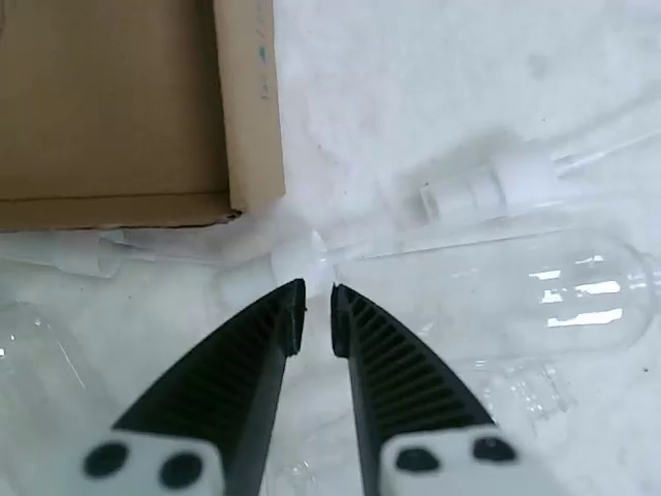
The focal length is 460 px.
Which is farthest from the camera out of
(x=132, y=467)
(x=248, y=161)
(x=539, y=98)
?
(x=539, y=98)

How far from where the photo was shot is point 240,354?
0.107 meters

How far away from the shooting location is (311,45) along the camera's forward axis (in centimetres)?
17.6

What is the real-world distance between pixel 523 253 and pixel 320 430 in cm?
11.2

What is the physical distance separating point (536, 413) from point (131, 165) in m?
0.191

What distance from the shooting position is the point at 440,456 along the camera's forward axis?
76mm

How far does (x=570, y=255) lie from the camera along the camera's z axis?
18.1cm

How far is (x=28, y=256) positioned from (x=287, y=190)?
0.110 meters

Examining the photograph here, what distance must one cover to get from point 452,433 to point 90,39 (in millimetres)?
187

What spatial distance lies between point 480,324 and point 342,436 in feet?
0.248

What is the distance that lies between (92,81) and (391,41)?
0.115 metres

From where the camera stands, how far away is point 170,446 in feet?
0.247

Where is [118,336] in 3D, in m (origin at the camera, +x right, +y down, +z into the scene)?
(-0.095, 0.038, 0.201)

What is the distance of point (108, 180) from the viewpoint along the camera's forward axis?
18.5cm

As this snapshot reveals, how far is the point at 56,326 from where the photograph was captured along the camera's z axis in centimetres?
20.1

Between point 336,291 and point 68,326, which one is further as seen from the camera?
point 68,326

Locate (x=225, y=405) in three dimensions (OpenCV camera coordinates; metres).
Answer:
(-0.022, 0.031, 0.091)

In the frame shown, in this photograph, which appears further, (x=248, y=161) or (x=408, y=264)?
(x=408, y=264)

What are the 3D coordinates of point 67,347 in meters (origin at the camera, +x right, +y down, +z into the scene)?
(-0.118, 0.043, 0.202)

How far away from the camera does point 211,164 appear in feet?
0.598

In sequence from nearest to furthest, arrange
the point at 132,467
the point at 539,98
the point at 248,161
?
the point at 132,467 < the point at 248,161 < the point at 539,98

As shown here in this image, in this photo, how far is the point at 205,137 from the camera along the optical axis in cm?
18.1
